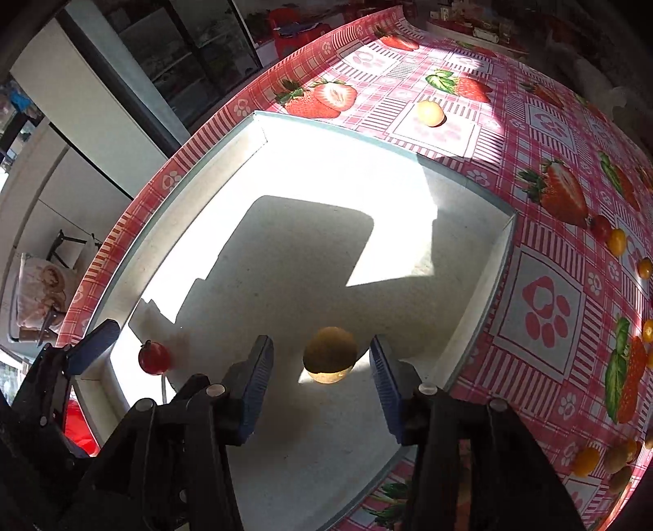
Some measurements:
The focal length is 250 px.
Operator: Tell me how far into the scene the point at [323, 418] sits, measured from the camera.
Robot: Around 11.8 cm.
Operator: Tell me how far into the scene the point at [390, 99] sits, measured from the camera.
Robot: Around 20.4 cm.
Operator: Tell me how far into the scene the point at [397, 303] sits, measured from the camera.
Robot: Around 13.2 cm.
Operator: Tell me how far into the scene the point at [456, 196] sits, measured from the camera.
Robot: Around 12.6 cm.
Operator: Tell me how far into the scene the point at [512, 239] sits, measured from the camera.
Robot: Around 10.0 cm.
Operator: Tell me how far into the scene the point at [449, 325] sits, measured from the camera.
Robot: Around 12.1 cm.
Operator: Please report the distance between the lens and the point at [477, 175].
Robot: Around 15.3 cm.
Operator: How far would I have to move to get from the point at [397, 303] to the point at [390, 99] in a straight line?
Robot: Around 21.3 cm.
